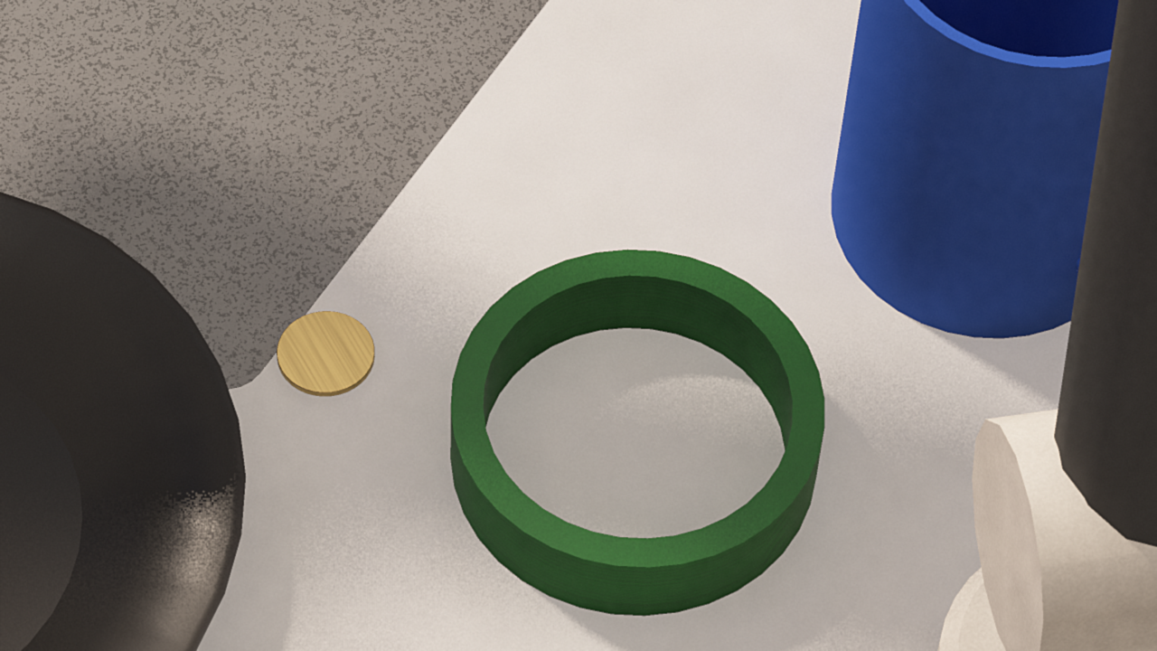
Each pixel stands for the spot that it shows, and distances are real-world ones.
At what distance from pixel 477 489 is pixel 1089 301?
0.656 ft

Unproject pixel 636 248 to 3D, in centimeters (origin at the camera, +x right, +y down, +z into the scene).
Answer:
(1.5, -2.0, 93.4)

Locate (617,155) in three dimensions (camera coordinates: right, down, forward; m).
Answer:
(0.010, -0.045, 0.951)

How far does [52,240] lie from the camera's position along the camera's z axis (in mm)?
908

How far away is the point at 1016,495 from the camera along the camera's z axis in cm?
76.2

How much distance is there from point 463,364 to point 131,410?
83 millimetres

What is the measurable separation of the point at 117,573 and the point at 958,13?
26.1cm

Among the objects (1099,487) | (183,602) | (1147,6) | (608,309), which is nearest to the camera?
(1147,6)

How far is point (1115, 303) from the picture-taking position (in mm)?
709

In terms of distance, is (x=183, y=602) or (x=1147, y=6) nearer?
(x=1147, y=6)

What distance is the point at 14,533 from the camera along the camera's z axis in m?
0.877

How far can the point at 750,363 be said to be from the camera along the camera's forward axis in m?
0.908

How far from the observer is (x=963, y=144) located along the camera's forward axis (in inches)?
33.79

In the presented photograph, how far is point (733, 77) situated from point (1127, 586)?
25.5 cm

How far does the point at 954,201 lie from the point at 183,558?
0.206m

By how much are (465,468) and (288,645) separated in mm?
60

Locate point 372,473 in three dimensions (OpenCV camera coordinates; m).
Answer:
(-0.051, 0.037, 0.894)

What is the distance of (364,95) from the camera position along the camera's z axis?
959 mm

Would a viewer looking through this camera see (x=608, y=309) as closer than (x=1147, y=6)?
No

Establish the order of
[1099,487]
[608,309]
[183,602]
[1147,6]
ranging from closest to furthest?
[1147,6], [1099,487], [183,602], [608,309]

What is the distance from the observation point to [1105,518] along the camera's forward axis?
0.752 m

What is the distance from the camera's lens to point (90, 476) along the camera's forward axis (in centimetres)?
88.5
